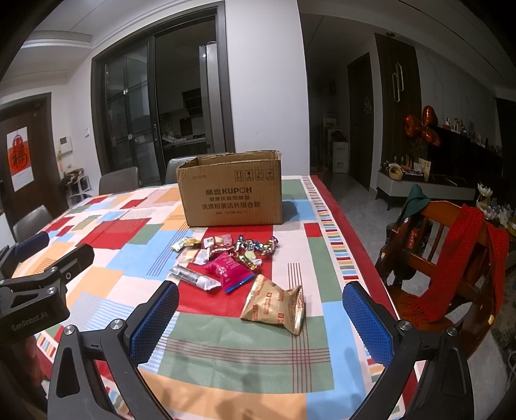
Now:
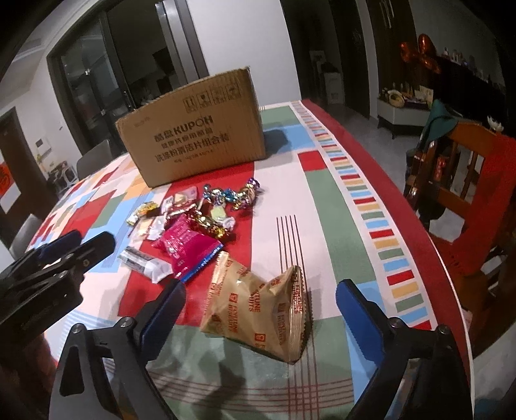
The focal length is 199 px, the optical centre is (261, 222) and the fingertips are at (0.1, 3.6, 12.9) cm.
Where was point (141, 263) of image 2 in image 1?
[194, 277]
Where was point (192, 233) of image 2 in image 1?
[236, 263]
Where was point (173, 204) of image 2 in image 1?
[214, 243]
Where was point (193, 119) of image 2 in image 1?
[238, 186]
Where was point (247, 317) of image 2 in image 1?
[275, 304]
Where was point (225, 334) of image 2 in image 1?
[258, 317]
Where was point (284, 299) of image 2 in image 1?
[294, 299]
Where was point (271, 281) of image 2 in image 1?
[287, 290]
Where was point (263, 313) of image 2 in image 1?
[284, 302]
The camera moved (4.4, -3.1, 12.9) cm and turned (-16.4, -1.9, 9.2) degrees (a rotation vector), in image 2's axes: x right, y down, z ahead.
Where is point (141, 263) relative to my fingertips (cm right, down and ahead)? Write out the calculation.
In image 1: (194, 277)
Lens distortion: too large to triangulate
Depth by eye: about 18.8 cm
Right of the camera: about -13.2 cm
Down from the camera: about 4.5 cm
Offset = (right, down, depth) - fingertips = (-13.2, 4.5, 18.8) - (0.1, 3.6, 12.9) = (-13.3, 0.9, 5.9) cm
Between the fingers? no
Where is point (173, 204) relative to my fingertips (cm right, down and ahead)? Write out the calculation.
In image 1: (214, 243)
Lens distortion: too large to triangulate
Depth by eye: about 26.4 cm
Right of the camera: about -12.6 cm
Down from the camera: about -2.6 cm
Offset = (right, down, depth) - fingertips = (-12.6, -2.6, 26.4) - (0.1, 3.6, 12.9) = (-12.7, -6.2, 13.5) cm
Between the fingers? no
